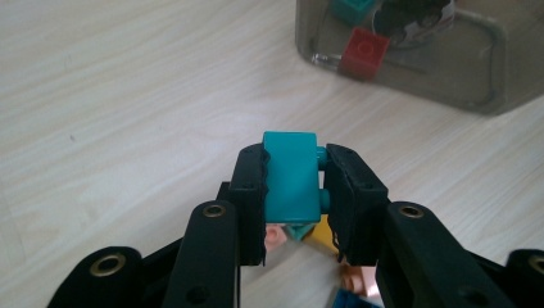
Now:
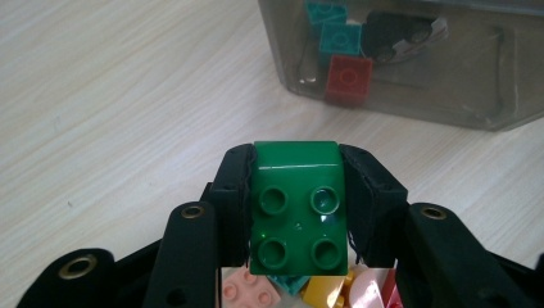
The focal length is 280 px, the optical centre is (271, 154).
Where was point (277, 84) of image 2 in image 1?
[294, 53]
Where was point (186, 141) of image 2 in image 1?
[201, 93]
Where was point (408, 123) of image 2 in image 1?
[412, 101]
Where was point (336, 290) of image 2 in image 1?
hidden
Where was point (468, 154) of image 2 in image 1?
[464, 133]
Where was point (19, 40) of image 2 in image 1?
out of view
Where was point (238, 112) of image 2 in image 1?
[254, 72]
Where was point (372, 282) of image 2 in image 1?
hidden
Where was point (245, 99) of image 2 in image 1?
[262, 62]
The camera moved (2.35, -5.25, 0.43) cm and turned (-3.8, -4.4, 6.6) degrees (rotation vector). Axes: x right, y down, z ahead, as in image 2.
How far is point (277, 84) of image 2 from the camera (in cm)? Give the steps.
Match in image 1: (294, 53)
Lens distortion: small
Without the rotation = (294, 53) rotated by (3.8, 4.4, -6.6) degrees = (303, 27)
Shift in y = 27 − 84 = -57 px
Pixels from centre = 27 − 154 = -127 px
Depth = (focal length × move down − pixels from centre × move ahead) / shift = (280 × (-5.25) − (-127) × 0.43) / (-57) = (-1470 − (-54.61)) / (-57) = -1415.39 / (-57) = 24.8 cm
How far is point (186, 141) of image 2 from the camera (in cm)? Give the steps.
Match in image 1: (201, 93)
Lens distortion: small
Without the rotation = (201, 93) rotated by (3.8, 4.4, -6.6) degrees = (215, 82)
Shift in y = 82 − 141 = -59 px
Pixels from centre = 82 − 154 = -72 px
Depth = (focal length × move down − pixels from centre × move ahead) / shift = (280 × (-5.25) − (-72) × 0.43) / (-59) = (-1470 − (-30.96)) / (-59) = -1439.04 / (-59) = 24.4 cm
